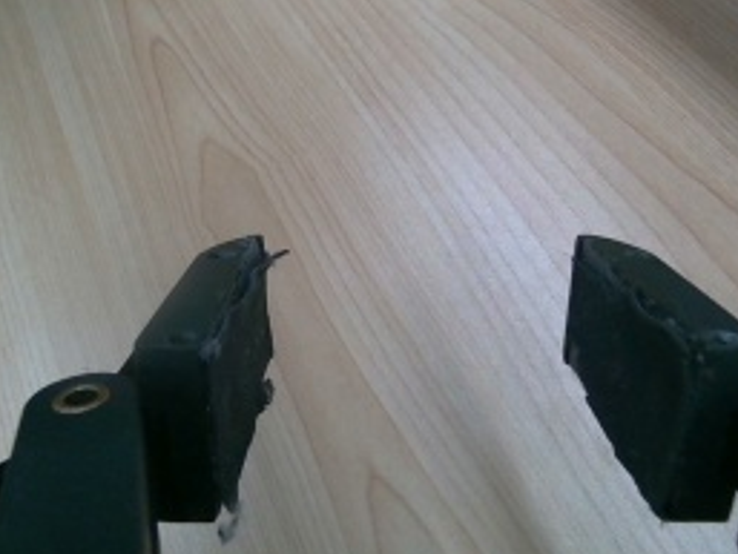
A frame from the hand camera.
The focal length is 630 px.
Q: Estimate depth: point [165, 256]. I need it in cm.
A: Roughly 20.3 centimetres.
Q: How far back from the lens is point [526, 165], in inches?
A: It's 7.6 inches away.
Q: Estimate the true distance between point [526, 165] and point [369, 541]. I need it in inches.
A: Best guess: 4.6 inches.
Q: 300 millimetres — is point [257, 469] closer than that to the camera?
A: yes
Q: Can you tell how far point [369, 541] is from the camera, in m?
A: Around 0.160 metres.
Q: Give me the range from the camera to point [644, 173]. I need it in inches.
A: I'd estimate 7.3 inches.
